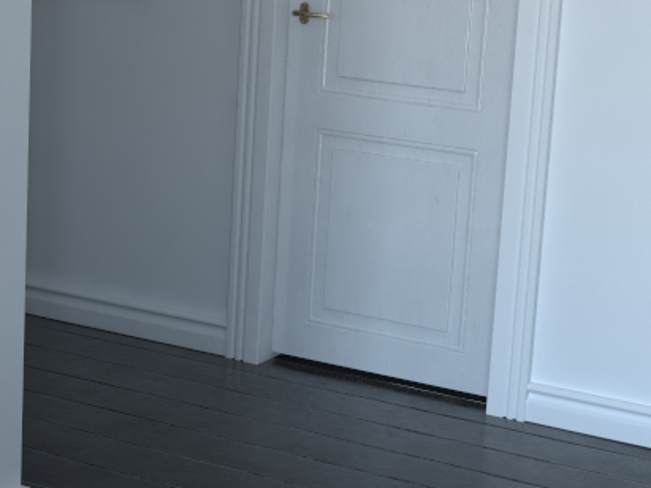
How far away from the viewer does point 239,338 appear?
4.56 metres

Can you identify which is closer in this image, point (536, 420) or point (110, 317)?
point (536, 420)

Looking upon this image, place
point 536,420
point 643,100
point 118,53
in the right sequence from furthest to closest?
point 118,53 → point 536,420 → point 643,100

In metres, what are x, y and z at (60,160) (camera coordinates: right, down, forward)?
(-0.88, -0.28, 4.83)

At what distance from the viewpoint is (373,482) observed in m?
3.63

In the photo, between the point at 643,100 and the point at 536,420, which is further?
the point at 536,420

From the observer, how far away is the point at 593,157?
3.89 metres

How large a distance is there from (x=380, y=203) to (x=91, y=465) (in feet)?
3.93

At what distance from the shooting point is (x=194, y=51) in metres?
4.50

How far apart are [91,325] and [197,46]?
104cm

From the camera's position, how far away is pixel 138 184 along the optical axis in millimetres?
4691

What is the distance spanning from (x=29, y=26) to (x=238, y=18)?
1460mm

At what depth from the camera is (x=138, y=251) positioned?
4.74m

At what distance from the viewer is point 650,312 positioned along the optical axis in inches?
153

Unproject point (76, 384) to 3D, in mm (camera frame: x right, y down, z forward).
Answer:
(-728, 412, 4290)

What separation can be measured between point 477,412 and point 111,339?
4.24 ft

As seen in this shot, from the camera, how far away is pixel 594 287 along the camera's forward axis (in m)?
3.95

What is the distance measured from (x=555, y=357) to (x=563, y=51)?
0.89 metres

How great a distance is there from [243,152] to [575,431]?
1.35 m

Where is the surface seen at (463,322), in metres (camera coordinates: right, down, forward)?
(0.42, 0.24, 4.25)

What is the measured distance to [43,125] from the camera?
15.9 ft

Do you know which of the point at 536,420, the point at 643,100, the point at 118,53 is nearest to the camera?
the point at 643,100

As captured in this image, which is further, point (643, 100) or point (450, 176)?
point (450, 176)
